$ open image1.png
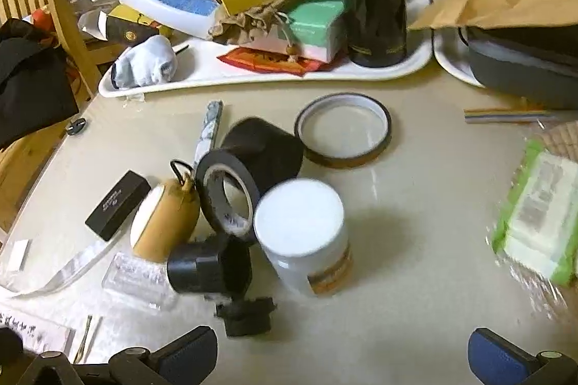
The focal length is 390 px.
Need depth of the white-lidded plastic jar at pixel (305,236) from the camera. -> The white-lidded plastic jar at pixel (305,236) sits about 212 mm away.
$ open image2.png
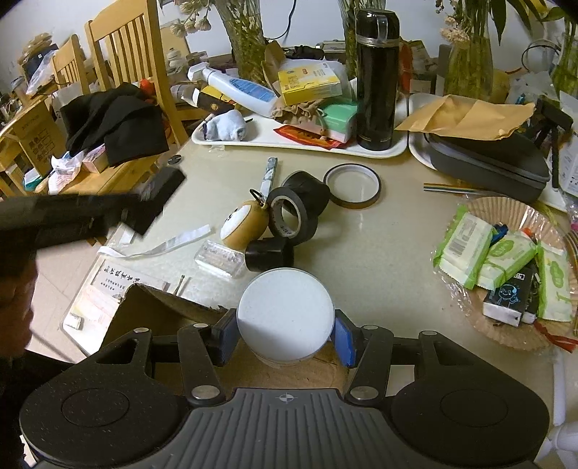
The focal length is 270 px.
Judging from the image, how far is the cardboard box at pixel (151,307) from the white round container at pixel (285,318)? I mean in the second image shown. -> They're about 221 mm apart.
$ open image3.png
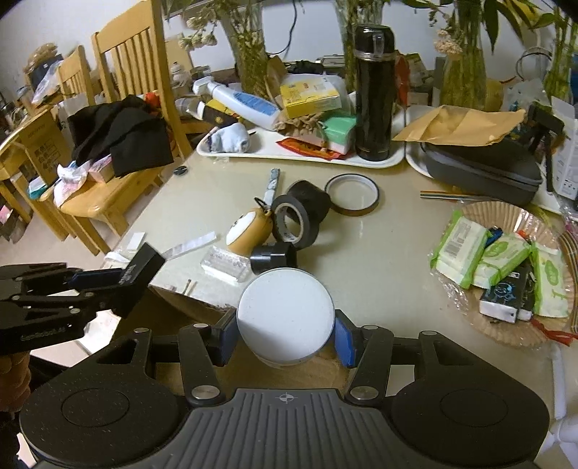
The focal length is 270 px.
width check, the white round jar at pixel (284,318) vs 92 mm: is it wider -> No.
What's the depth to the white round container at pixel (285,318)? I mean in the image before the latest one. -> It's about 127 mm away.
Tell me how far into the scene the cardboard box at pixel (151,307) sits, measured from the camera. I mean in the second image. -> Estimated at 281 mm.
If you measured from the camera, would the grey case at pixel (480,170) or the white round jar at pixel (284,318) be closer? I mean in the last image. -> The white round jar is the nearer one.
